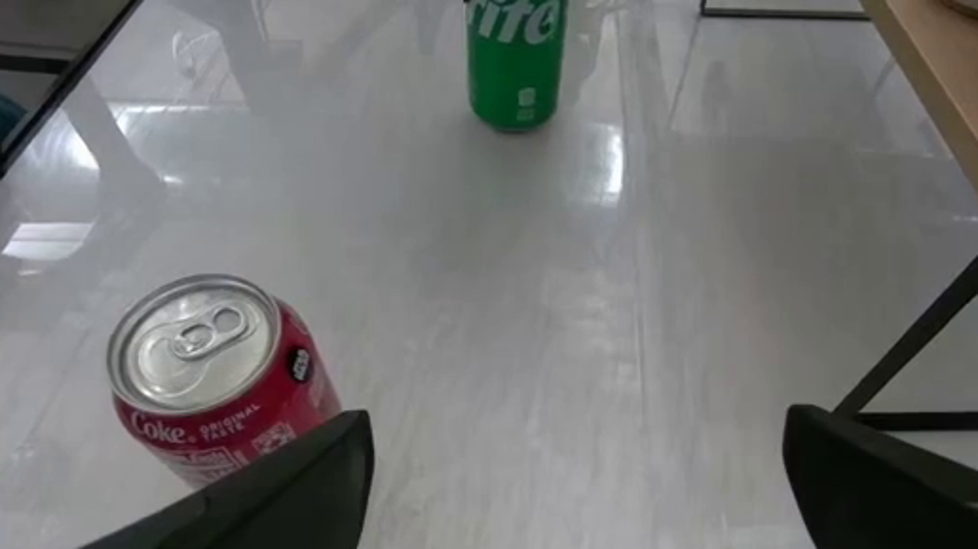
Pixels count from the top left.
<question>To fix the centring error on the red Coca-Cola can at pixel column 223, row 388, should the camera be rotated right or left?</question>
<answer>Left.</answer>
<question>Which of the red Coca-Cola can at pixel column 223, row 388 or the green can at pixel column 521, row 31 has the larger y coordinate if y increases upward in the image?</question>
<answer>The green can.</answer>
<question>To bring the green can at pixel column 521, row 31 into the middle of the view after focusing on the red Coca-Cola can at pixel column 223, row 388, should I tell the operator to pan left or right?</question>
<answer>Right.</answer>
